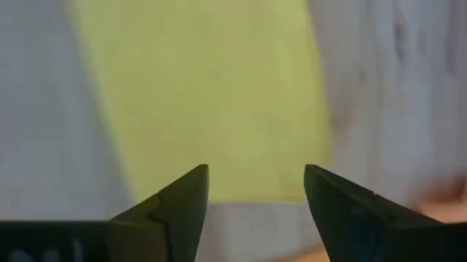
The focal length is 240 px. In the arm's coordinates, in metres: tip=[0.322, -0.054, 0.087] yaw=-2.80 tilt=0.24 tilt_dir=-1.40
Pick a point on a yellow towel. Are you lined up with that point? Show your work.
Yellow towel: at (205, 65)
Spot straight below the gripper: (241, 139)
Gap right in the image: about -0.031 m
Gap up in the image: about 0.064 m
Image right, in the arm's axes = (cos(yaw), sin(yaw)) = (cos(-2.80), sin(-2.80)) = (-0.942, -0.335)
Image up, in the arm's axes = (-sin(yaw), cos(yaw)) = (0.335, -0.942)
Move = gap right * image right + gap up * image up = -0.031 * (-0.942, -0.335) + 0.064 * (0.335, -0.942) = (0.051, -0.050) m
New position = tip + move = (0.322, -0.054) + (0.051, -0.050) = (0.373, -0.104) m
Distance to move = sqrt(0.051^2 + (-0.050)^2) = 0.071 m
Lined up (within 0.02 m)? 0.071 >= 0.02, so no
